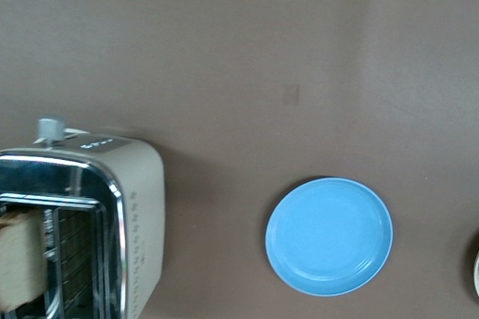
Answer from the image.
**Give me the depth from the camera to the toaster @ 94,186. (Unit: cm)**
35.9 cm

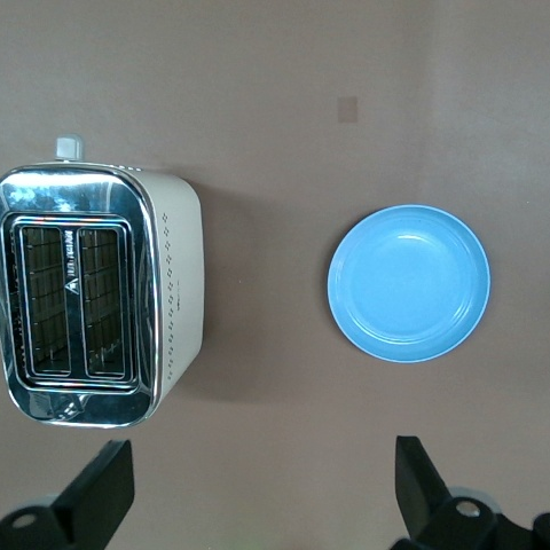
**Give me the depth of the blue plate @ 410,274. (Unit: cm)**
55.9 cm

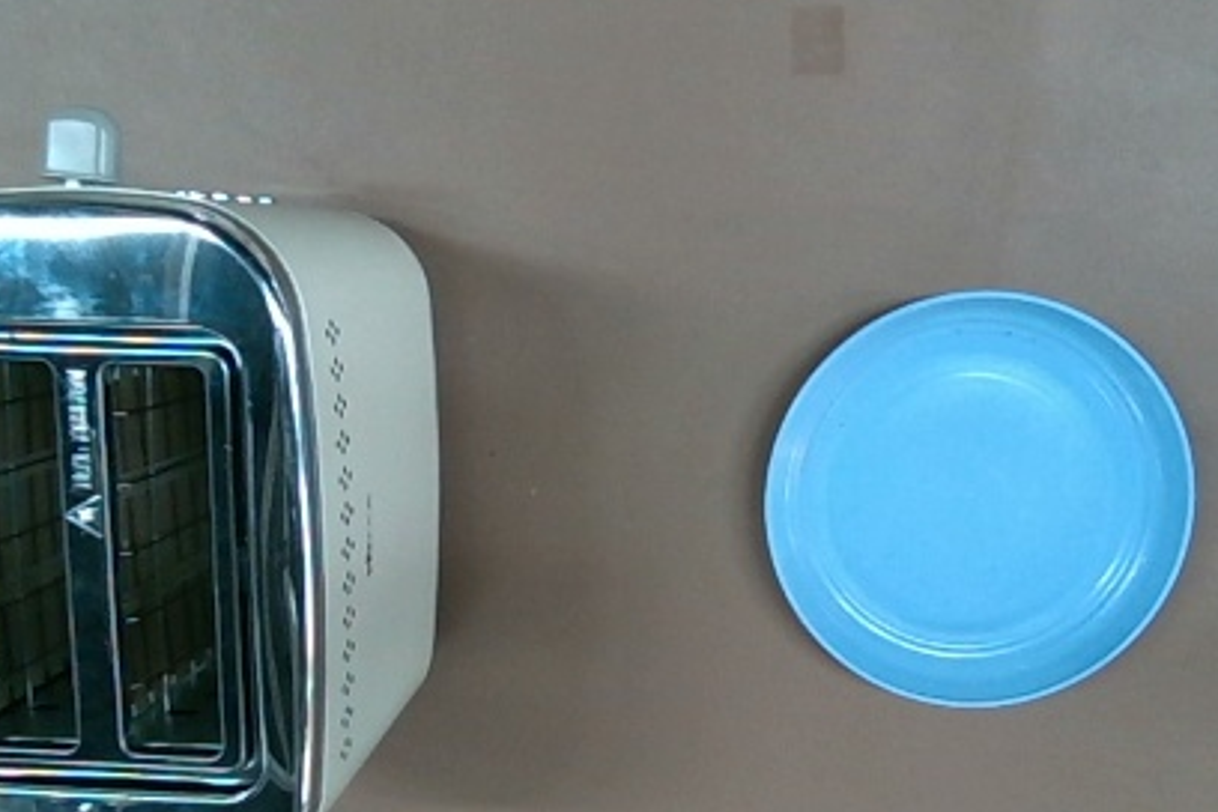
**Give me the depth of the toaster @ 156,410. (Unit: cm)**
40.4 cm

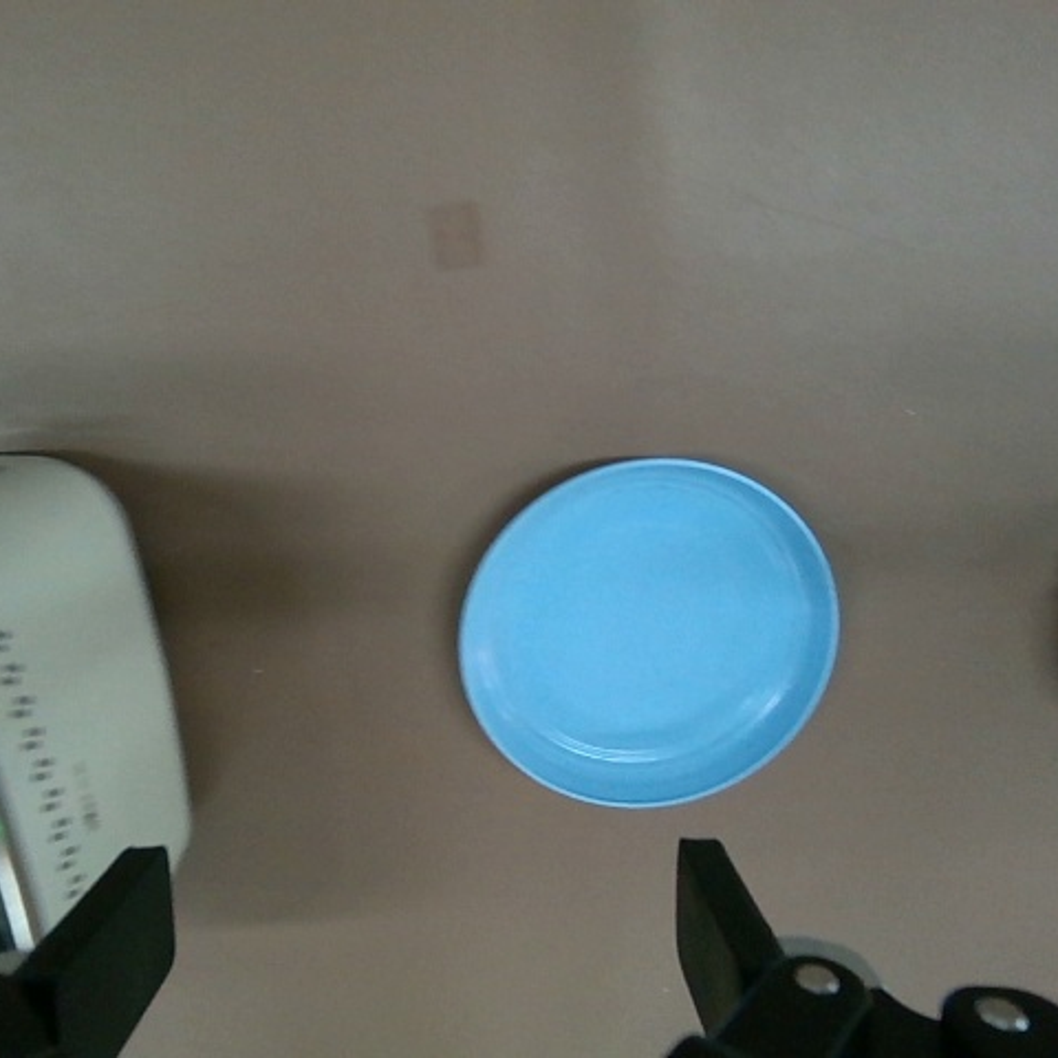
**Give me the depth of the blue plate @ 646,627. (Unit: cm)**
46.3 cm

